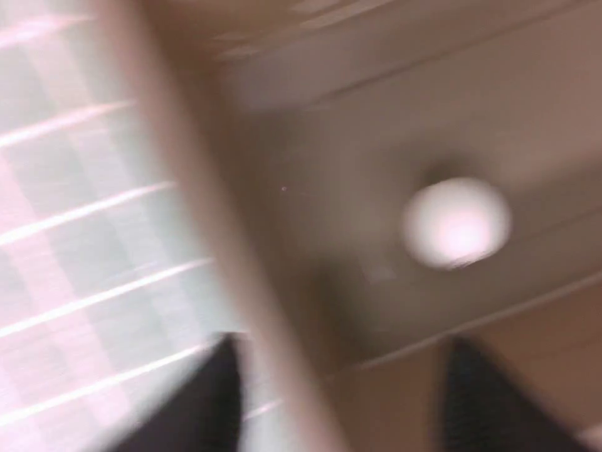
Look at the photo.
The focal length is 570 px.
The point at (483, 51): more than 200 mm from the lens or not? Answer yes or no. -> Yes.
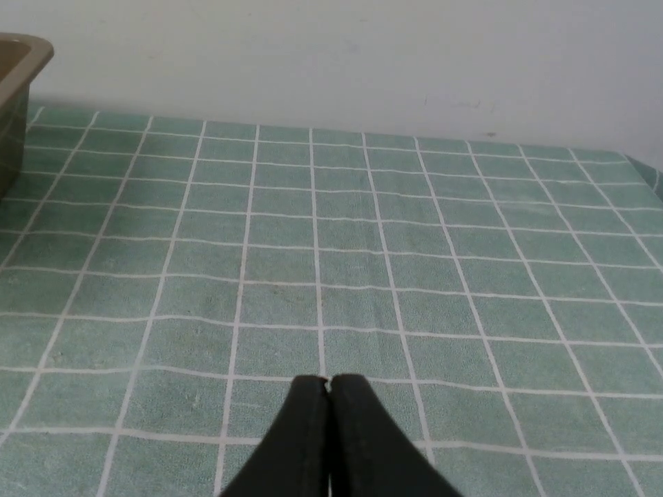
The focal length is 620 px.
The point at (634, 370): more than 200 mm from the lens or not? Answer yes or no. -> Yes.
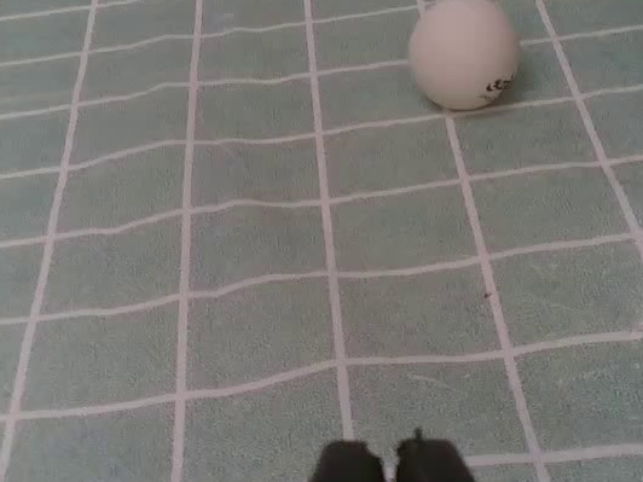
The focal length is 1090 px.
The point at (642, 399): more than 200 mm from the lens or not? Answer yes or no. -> Yes.
